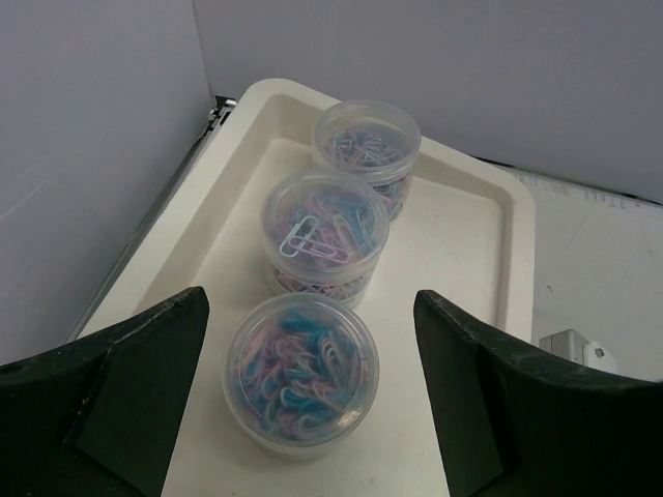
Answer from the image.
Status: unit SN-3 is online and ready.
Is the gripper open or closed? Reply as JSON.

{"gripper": "open"}

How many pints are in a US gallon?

There are 8 pints in a US gallon.

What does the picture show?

A black gripper is held over a white tray with round clear containers of colorful paper clips in it.

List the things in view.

Round clear containers, paper clips, a tray, two black gripper fingers, a small light-coloured object on the right and grey panels.

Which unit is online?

SN-3

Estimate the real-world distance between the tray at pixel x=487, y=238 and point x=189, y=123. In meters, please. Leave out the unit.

0.518

